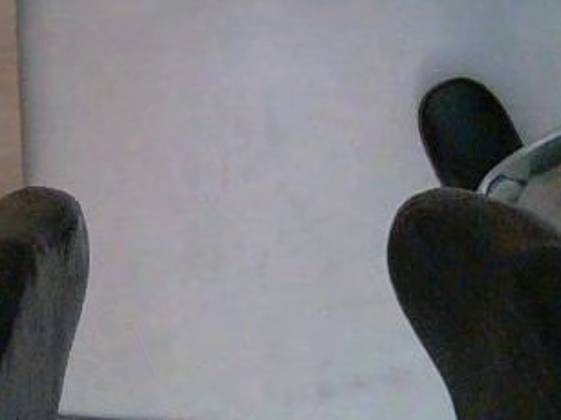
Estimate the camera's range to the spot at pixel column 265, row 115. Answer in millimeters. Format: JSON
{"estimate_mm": 681}
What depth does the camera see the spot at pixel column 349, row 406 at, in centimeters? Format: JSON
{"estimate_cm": 73.8}
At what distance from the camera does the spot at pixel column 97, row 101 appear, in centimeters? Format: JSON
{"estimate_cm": 69.4}
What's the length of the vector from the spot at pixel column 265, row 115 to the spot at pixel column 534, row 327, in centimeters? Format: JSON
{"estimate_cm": 61.9}
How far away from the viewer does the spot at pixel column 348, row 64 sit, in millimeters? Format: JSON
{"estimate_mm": 661}
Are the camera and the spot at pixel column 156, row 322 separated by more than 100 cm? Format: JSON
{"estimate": false}
